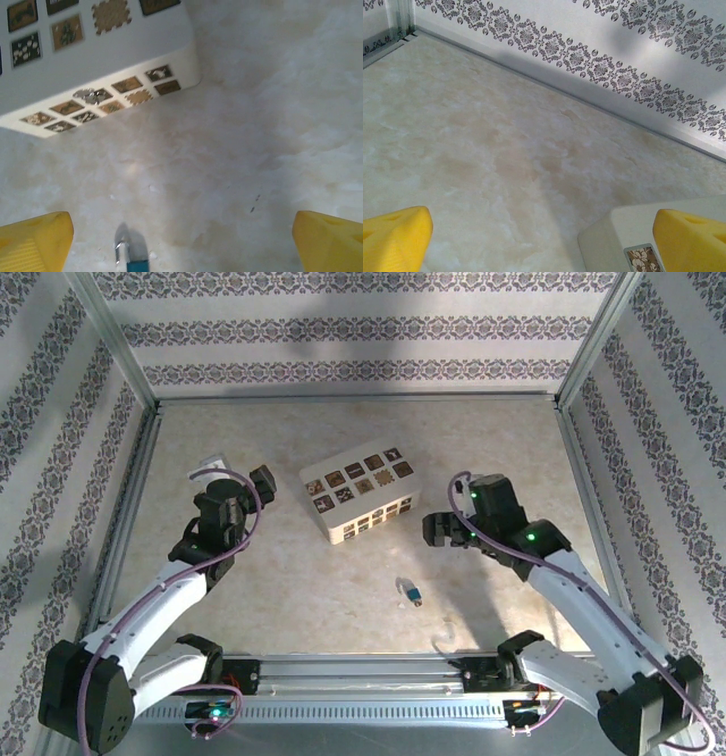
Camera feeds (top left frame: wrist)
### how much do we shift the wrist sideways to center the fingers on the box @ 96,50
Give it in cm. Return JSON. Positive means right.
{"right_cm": -8.3}

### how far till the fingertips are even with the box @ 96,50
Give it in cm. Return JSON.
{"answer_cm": 16.5}

